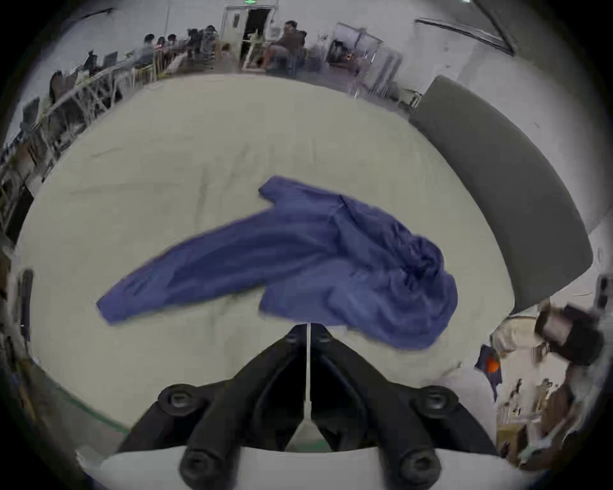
1. Measure pixel [256, 272] to pixel [454, 229], straight line.
A) 115.8 centimeters B) 233.2 centimeters C) 57.5 centimeters
C
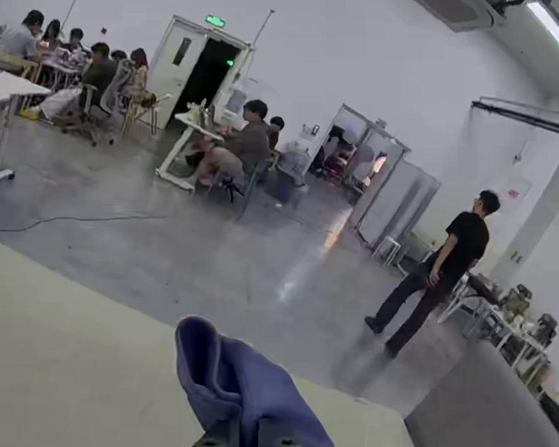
2. Measure pixel [116, 96] to pixel [321, 301], straight line.
A) 586.5 centimeters B) 1032.0 centimeters C) 333.3 centimeters
C
